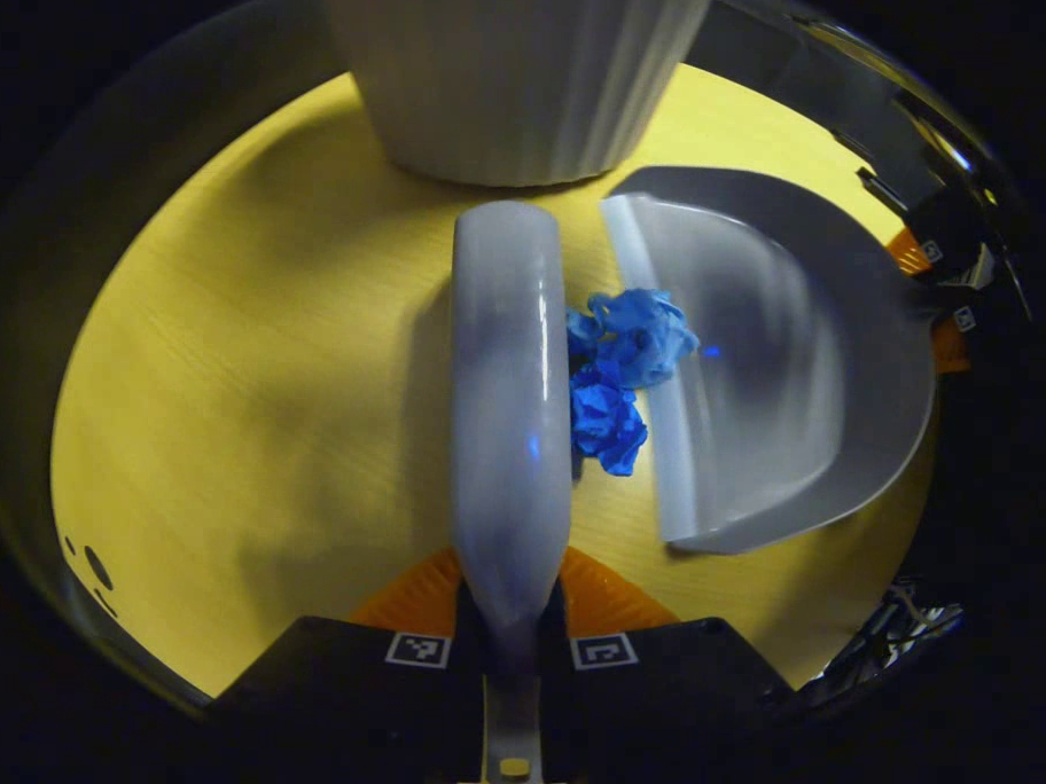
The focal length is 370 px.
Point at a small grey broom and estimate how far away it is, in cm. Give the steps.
Pixel: (509, 394)
Edge pixels: (451, 492), (570, 492)
Apparent size = 570 - 451 = 119 px
Real size ≈ 3.6 cm
Distance = focal length × real size / apparent size = 370 × 3.6 / 119 = 11.2 cm
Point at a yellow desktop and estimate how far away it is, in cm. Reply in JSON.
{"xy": [240, 417], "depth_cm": 15.5}
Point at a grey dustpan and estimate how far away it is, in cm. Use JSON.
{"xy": [779, 371], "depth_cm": 16.3}
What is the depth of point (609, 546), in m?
0.145
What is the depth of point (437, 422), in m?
0.158
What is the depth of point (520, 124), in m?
0.131
